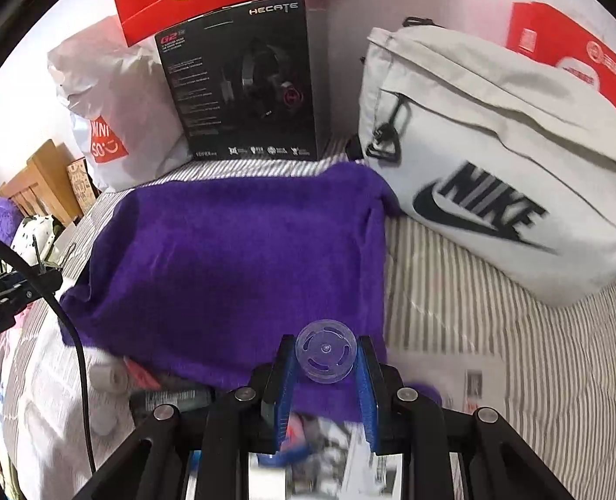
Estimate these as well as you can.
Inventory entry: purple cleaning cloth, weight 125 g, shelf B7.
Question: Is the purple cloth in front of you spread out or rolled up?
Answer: Spread out

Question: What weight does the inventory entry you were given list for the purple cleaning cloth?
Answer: The entry lists its weight as 125 g.

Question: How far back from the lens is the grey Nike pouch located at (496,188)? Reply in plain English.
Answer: The range from the camera to the grey Nike pouch located at (496,188) is 6.8 in.

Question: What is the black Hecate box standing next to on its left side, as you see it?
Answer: A white Miniso plastic bag

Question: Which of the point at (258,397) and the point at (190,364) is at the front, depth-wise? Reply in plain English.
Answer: Of the point at (190,364) and the point at (258,397), the one nearer the lens is the point at (258,397).

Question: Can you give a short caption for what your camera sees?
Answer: Purple cloth among bags and boxes

